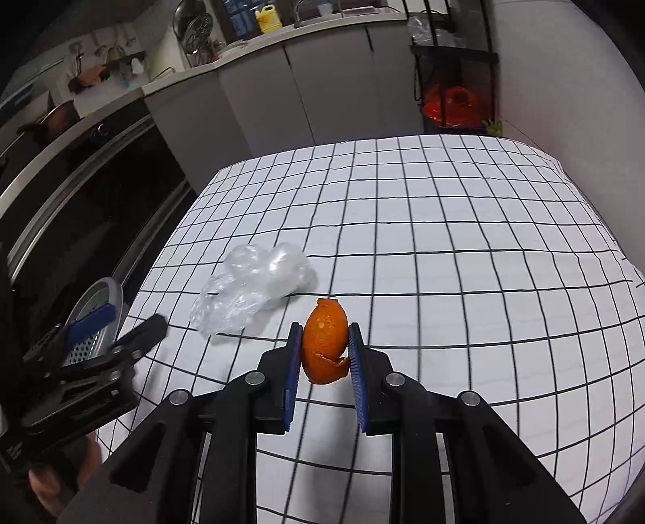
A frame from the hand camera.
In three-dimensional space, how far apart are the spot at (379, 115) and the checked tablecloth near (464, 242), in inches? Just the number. 38.9
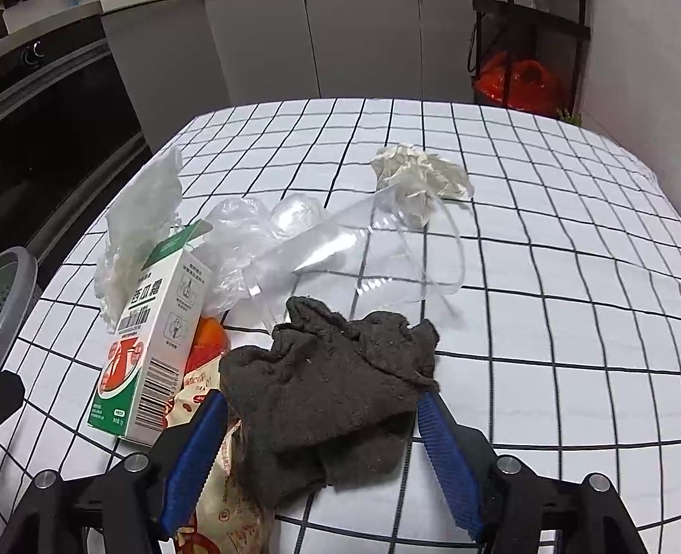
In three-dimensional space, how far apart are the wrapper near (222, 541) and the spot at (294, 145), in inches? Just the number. 14.0
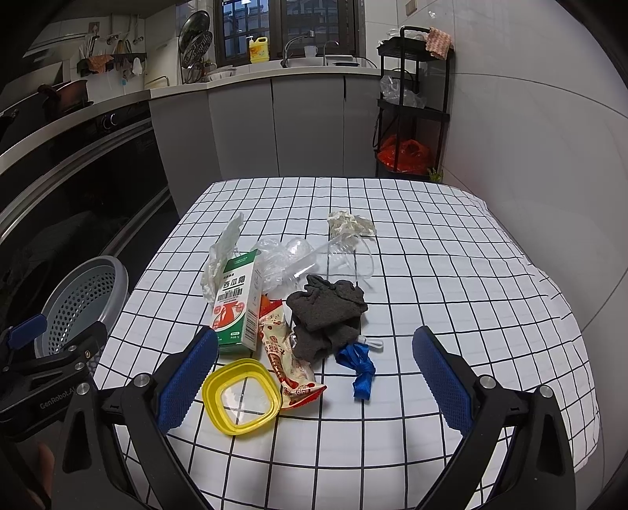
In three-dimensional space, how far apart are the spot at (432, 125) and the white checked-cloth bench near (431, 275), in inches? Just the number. 33.0
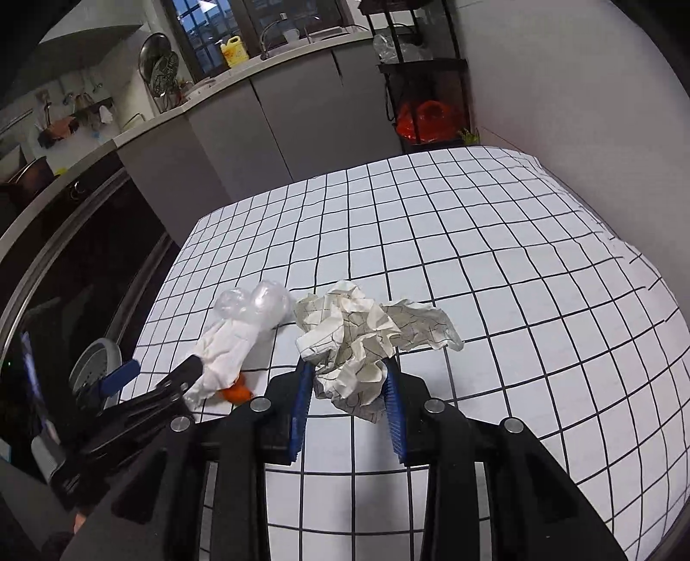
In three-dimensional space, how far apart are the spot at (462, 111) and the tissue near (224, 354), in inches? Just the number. 34.7
